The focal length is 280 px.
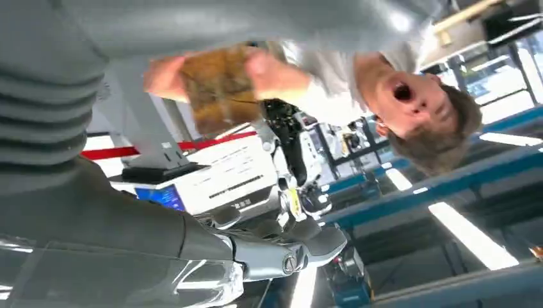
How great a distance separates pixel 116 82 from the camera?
1.263 metres

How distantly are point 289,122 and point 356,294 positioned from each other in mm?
1308

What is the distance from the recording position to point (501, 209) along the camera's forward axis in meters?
2.854

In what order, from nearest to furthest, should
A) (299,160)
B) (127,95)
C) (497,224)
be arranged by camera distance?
1. (127,95)
2. (299,160)
3. (497,224)

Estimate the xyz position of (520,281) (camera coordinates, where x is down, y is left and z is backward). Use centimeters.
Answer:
(82.9, -164.9, -182.1)

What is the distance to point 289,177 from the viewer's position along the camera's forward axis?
1846 mm

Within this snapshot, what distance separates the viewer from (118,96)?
1.275 meters

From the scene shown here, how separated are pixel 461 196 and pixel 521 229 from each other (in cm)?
68.3

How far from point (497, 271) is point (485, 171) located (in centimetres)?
168.4

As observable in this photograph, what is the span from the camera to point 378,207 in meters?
3.423

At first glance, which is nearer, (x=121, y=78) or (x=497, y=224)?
(x=121, y=78)

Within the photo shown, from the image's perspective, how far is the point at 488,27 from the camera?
2375 millimetres

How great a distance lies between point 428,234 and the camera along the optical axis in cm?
299.8

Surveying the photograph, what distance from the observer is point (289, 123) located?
2.008 metres

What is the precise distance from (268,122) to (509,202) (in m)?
2.778

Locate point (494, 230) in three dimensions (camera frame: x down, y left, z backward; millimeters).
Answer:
(740, -2210, -2720)

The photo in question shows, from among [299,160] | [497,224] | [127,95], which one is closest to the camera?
[127,95]

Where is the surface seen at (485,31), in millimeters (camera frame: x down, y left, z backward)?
(-1079, -1846, -2375)

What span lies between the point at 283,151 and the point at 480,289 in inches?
64.97

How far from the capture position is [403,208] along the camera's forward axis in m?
3.408

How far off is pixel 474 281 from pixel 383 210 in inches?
61.05

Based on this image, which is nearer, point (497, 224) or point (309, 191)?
point (309, 191)

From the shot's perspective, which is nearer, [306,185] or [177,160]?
[177,160]
